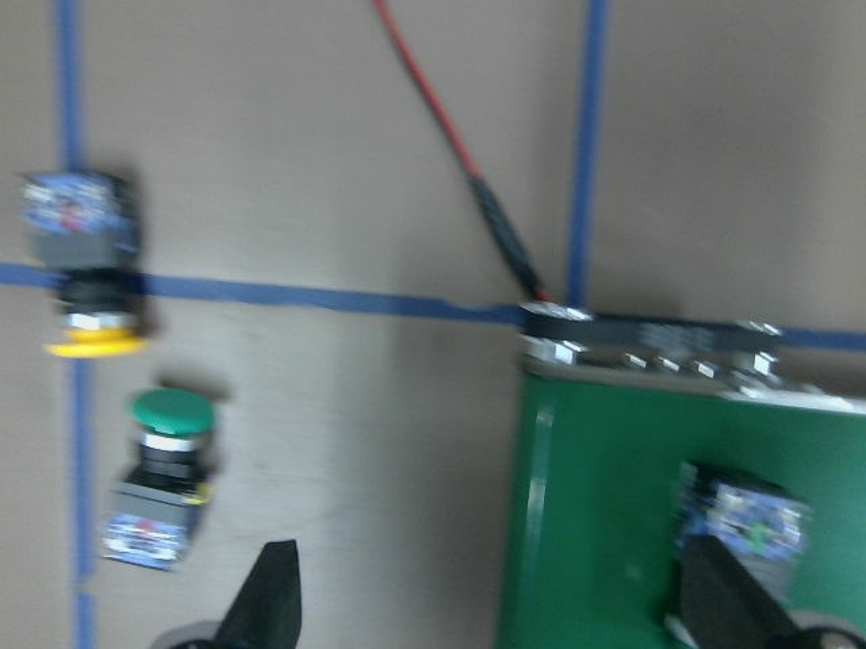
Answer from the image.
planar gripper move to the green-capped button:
Left: 133mm, up: 6mm.
